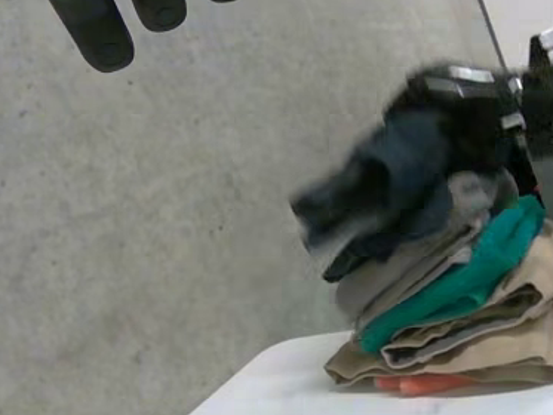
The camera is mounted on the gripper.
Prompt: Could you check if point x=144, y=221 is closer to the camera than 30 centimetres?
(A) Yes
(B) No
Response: (B)

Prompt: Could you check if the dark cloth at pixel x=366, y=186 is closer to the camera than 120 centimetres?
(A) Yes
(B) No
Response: (A)

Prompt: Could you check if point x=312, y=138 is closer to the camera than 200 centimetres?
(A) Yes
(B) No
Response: (A)

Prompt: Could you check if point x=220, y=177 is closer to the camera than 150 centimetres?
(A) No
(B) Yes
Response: (B)

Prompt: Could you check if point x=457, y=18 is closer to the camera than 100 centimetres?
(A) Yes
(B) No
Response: (B)

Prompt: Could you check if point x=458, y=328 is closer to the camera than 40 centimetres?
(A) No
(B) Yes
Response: (A)

